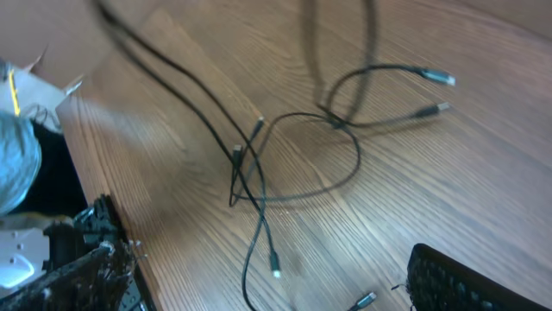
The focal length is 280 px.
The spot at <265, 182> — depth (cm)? Estimated at 49.0 centimeters.
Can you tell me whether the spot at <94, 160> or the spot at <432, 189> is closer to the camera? That would be the spot at <432, 189>.
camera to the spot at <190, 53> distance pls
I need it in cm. 68.0 centimeters, roughly.
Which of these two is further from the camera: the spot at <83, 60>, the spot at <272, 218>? The spot at <83, 60> is deeper.
